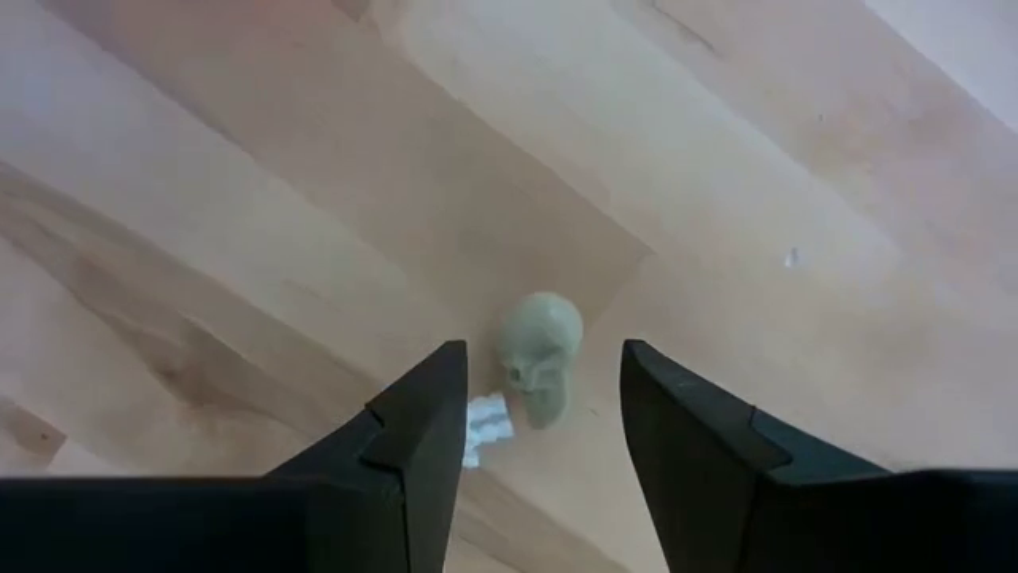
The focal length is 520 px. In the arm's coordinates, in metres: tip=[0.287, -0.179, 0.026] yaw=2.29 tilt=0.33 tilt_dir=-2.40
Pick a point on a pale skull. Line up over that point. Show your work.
Pale skull: pixel (541, 331)
Going straight down, the gripper lands at: (546, 350)
Gap right in the picture ≈ -0.002 m
Gap up in the picture ≈ 0.004 m
Picture right, in the arm's axes = (cos(yaw), sin(yaw)) = (cos(2.29), sin(2.29)) = (-0.659, 0.752)
Picture up, in the arm's axes = (-sin(yaw), cos(yaw)) = (-0.752, -0.659)
Move = gap right · picture right + gap up · picture up = -0.002 · (-0.659, 0.752) + 0.004 · (-0.752, -0.659) = (-0.002, -0.004) m
New position = tip + move = (0.287, -0.179) + (-0.002, -0.004) = (0.285, -0.183) m
Length of the move = √((-0.002)² + (-0.004)²) = 0.004 m
Lined up to begin with (within 0.02 m)? 0.004 < 0.02, so yes
